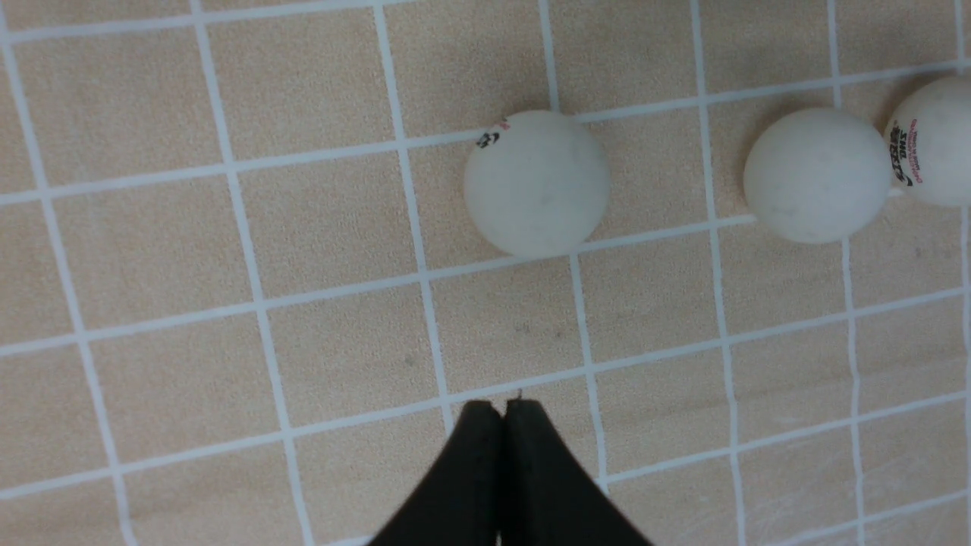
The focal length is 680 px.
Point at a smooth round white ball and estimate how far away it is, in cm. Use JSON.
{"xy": [537, 173], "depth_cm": 16.9}
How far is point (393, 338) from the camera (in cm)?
20.4
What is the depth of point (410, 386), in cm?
20.7
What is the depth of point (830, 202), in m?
0.188
